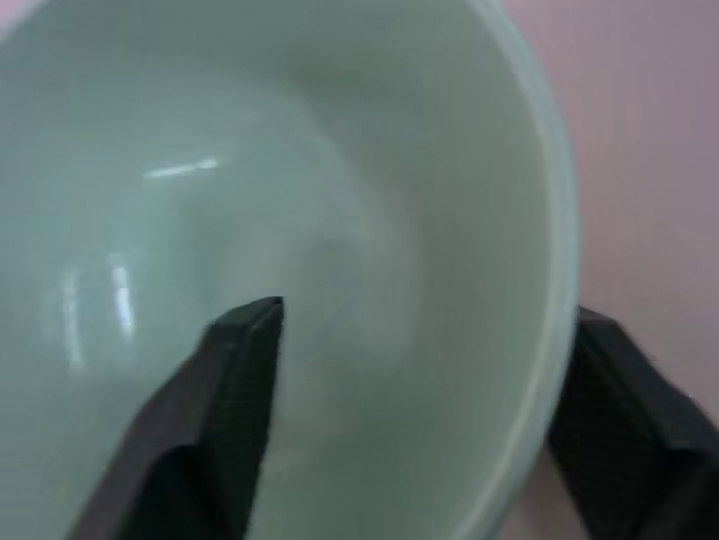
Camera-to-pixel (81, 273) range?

124 millimetres

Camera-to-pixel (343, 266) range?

115 millimetres

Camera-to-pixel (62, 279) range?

122 millimetres

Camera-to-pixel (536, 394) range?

66 millimetres

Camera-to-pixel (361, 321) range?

114 millimetres

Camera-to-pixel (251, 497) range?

73 millimetres

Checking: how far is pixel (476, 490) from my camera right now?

63 millimetres

